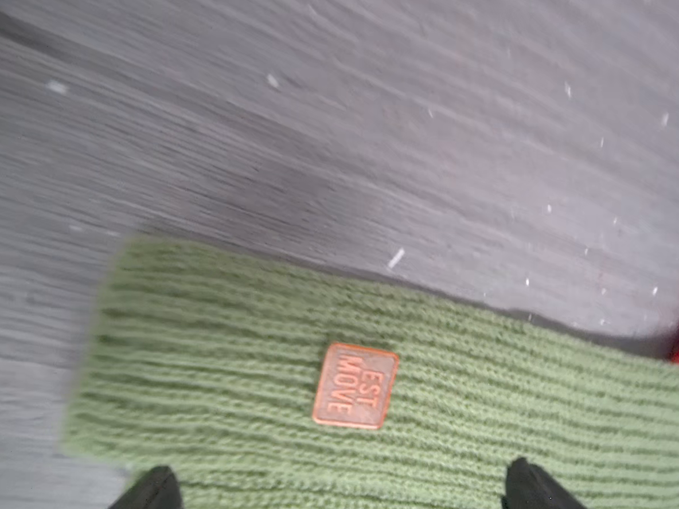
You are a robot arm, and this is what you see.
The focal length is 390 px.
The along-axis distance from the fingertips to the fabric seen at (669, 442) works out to 9.5 cm.
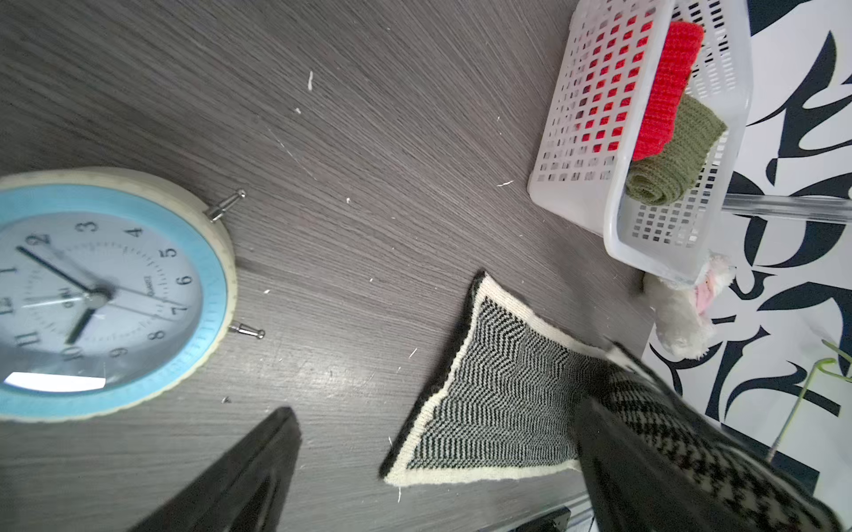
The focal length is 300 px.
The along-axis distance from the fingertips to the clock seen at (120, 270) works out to 3.1 cm.
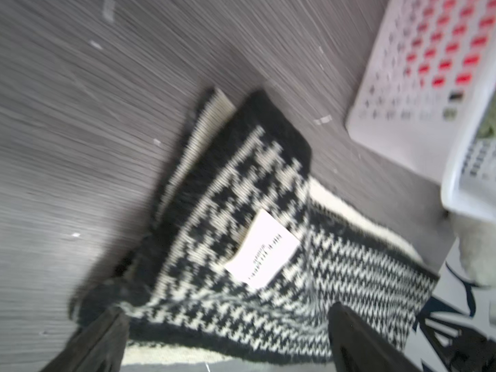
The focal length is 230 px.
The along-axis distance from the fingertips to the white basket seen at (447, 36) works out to 12.1 cm.
